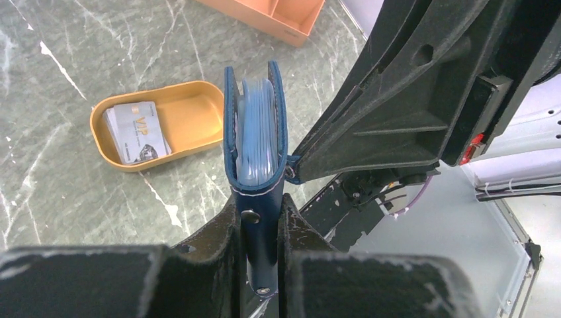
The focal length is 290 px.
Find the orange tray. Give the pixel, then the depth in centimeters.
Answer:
[192, 112], 46.4 centimeters

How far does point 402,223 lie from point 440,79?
0.531 m

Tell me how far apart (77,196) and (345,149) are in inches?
14.98

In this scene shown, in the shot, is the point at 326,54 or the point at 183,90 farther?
the point at 326,54

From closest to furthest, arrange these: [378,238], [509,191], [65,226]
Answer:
[65,226] < [378,238] < [509,191]

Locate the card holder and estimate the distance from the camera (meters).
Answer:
(254, 126), 0.101 meters

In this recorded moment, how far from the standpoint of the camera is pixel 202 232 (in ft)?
0.282

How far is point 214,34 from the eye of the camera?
1.716 ft

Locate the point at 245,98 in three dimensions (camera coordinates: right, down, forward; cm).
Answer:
(-1.3, -2.4, 11.2)

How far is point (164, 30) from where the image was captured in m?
0.483

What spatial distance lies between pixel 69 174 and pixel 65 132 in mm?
58

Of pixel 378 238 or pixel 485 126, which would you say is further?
pixel 378 238

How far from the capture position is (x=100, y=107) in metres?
0.379

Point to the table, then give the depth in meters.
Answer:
[53, 199], 0.362 meters

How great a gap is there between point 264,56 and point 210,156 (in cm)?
23.5

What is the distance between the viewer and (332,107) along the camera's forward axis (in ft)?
0.479

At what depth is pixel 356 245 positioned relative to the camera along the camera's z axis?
0.539m

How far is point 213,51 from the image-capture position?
514mm

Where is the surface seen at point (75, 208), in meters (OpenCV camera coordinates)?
(-0.267, 0.062, 0.370)

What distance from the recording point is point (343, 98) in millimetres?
143
